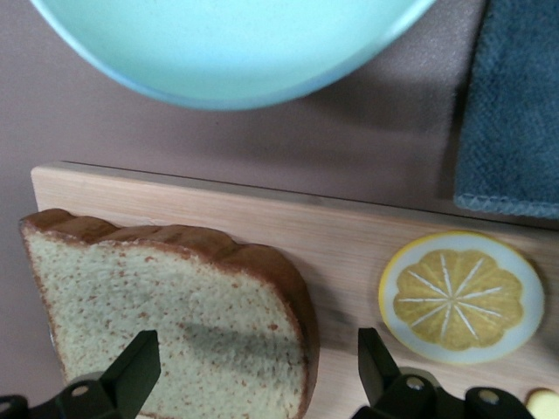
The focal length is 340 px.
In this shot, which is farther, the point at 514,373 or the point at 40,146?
the point at 40,146

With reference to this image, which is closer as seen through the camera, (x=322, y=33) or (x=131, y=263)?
(x=322, y=33)

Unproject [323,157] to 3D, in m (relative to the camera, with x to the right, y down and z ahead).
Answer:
(0.017, -0.022, 0.140)

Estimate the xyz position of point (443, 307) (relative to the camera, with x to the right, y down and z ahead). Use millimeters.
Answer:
(65, 39, 134)

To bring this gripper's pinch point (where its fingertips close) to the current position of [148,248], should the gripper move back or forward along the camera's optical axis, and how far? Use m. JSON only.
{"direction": "back", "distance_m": 0.018}

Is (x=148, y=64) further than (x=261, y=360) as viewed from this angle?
No

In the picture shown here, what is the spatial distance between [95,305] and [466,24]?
0.197 metres

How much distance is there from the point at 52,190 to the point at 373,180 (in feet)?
0.517

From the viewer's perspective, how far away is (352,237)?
5.42 inches

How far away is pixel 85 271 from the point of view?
0.160 m

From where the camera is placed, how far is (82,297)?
0.167 meters

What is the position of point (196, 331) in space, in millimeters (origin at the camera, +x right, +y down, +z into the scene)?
(-39, 55, 154)

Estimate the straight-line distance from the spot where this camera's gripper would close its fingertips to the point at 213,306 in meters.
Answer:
0.031

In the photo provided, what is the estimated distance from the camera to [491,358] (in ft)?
0.443

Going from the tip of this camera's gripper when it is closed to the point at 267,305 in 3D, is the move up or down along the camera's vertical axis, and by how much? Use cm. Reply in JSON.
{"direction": "up", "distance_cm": 2.1}

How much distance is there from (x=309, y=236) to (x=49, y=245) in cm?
12.4

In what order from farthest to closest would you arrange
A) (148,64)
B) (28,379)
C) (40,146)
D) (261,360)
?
(28,379) → (40,146) → (261,360) → (148,64)

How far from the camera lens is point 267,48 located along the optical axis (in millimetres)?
113

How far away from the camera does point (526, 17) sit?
10.4cm

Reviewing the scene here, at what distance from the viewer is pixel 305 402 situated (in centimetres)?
15.2

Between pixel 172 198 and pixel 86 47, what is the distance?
0.239ft

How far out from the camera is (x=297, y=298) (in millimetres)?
141

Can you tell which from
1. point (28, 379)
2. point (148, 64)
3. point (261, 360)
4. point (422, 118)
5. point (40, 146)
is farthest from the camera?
point (28, 379)

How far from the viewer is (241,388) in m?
0.160

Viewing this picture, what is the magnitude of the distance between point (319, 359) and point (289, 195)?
0.082 m

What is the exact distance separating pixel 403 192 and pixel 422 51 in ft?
0.172

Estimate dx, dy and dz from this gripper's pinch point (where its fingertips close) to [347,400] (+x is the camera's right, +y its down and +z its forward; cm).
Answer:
(4.4, 3.5, 0.4)
